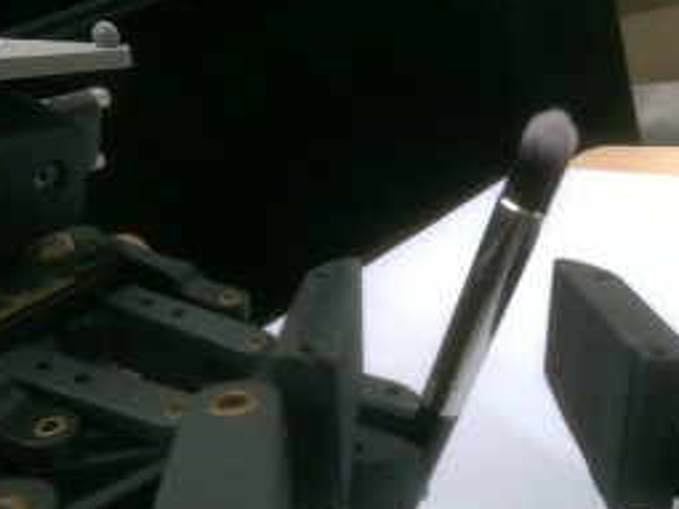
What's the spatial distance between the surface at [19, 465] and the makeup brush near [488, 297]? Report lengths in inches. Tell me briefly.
Around 3.7 inches, point to point.
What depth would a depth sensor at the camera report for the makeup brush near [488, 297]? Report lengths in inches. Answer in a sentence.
The makeup brush near [488, 297] sits about 3.5 inches away.
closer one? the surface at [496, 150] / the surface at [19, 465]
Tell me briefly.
Closer: the surface at [19, 465]
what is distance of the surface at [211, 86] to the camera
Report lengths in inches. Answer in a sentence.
I'd say 44.2 inches.
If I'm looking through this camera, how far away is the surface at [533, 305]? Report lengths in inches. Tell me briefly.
About 14.4 inches.
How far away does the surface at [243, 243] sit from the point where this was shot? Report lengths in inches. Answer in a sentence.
It's about 46.8 inches away.
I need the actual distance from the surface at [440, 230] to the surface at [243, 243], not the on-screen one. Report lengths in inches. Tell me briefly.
Estimated: 28.2 inches.
